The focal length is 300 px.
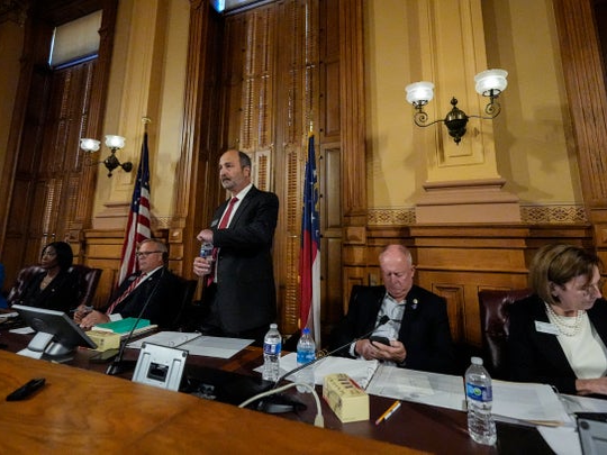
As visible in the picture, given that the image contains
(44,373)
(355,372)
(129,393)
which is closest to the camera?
(129,393)

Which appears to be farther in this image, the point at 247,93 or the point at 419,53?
the point at 247,93

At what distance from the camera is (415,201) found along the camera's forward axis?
259 cm

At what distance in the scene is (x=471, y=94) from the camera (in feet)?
7.83

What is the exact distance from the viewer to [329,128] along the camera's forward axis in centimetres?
326

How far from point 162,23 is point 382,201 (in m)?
3.92

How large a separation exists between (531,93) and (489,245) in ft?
4.47

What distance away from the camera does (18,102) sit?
5.40 meters

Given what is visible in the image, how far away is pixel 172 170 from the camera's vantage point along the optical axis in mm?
3804

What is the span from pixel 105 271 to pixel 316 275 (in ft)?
9.36

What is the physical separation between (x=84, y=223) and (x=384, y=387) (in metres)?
4.50

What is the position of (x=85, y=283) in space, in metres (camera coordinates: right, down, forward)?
(-2.05, 0.53, 3.04)

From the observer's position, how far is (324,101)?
335 cm

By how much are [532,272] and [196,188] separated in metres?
3.25

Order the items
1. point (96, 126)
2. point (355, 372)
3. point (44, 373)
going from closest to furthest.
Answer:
point (44, 373) < point (355, 372) < point (96, 126)

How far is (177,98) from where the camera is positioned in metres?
3.98

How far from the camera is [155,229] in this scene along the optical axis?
12.0 feet

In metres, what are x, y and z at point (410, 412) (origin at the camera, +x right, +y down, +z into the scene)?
(0.30, 0.52, 0.84)

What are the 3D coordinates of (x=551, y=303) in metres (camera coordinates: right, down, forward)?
(1.15, 0.35, 1.34)

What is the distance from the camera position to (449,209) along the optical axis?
91.7 inches

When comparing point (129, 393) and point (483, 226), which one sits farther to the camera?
point (483, 226)

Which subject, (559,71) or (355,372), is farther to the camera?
(559,71)

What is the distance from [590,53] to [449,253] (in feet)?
6.13
